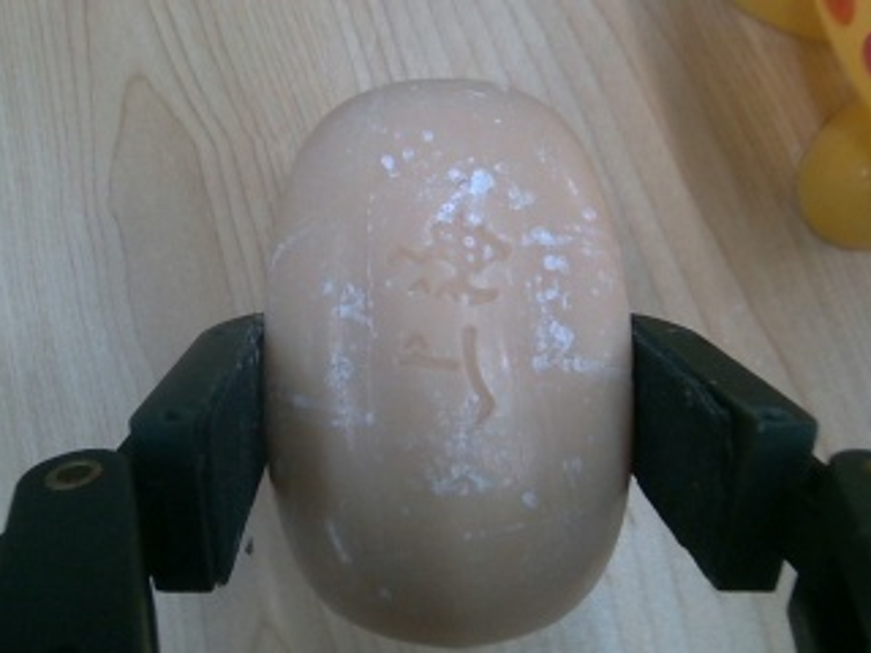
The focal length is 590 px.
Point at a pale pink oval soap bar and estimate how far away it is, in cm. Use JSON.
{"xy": [447, 314], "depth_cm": 7.6}
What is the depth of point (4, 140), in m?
0.139
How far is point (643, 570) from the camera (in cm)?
12.4
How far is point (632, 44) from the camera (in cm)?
14.4
